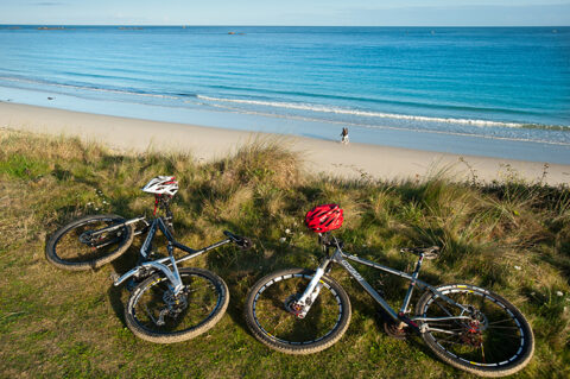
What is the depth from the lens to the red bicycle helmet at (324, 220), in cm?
326.8
